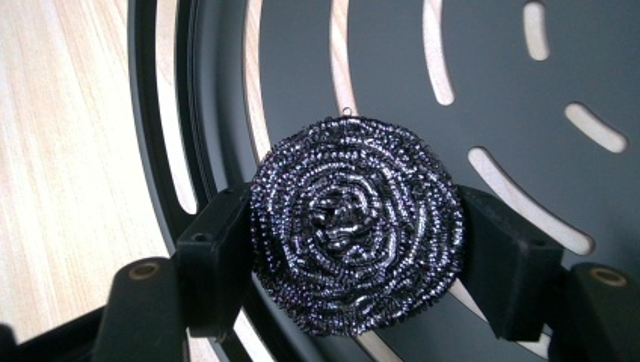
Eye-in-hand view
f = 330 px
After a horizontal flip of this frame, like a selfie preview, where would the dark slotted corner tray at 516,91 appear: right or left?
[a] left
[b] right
[a]
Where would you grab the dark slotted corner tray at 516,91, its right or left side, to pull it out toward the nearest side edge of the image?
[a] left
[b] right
[b]
